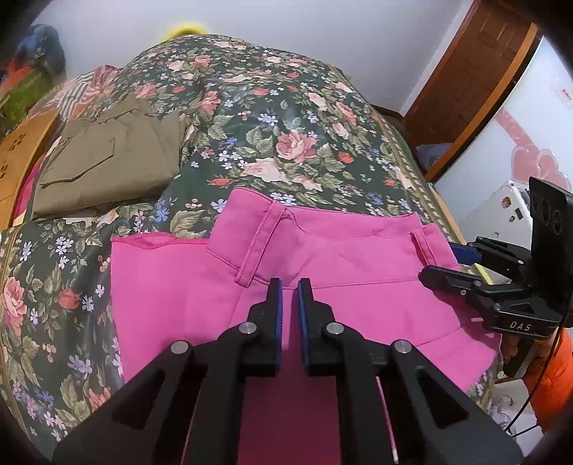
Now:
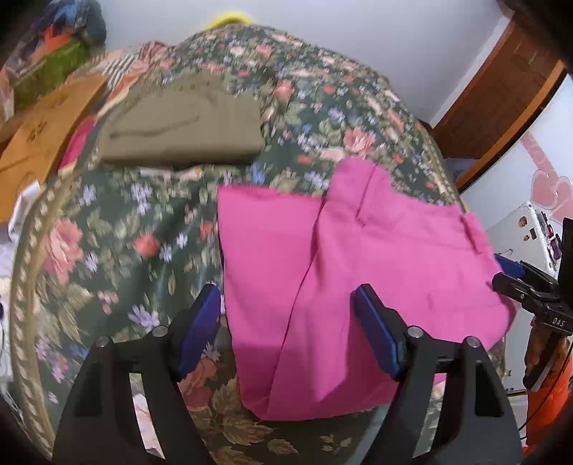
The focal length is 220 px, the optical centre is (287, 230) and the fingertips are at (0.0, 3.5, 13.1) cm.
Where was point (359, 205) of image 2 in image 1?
[241, 259]
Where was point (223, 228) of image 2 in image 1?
[113, 285]
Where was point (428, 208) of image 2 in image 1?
[367, 227]
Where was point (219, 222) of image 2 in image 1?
[111, 278]
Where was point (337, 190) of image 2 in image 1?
[215, 240]
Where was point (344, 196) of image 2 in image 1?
[223, 248]
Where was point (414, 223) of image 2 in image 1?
[334, 262]
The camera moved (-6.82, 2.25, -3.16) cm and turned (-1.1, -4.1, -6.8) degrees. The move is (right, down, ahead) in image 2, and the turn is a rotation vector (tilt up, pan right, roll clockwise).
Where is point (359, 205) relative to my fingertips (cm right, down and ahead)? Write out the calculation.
Match in image 1: (241, 259)
Lens distortion: small
Without the rotation = (241, 259) rotated by (1.1, 4.1, 6.8) degrees = (254, 250)
Disparity in x = 254 - 359 = -105 px
Pixels from centre = 254 - 287 = -33 px
Depth = (focal length · move right - pixels from centre · move ahead) / disparity = (220 · (-6.82) - (-33) · (-3.16)) / (-105) = (-1500.4 - 104.28) / (-105) = -1604.68 / (-105) = 15.3 cm
Right of the camera ≈ 5.2 cm
Down from the camera ≈ -1.8 cm
Offset = (right, down, depth) - fingertips = (5.2, -1.8, 15.3) - (0.0, 3.5, 13.1) = (5.2, -5.3, 2.2) cm
Would closing now pinch that exact spot? no
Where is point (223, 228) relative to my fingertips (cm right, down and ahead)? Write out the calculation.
Match in image 1: (113, 285)
Lens distortion: too large to triangulate
Estimated depth ≈ 14.6 cm
Right of the camera ≈ -4.4 cm
Down from the camera ≈ -0.2 cm
Offset = (right, down, depth) - fingertips = (-4.4, -0.2, 14.6) - (0.0, 3.5, 13.1) = (-4.4, -3.7, 1.5) cm
Would closing now pinch that exact spot? no
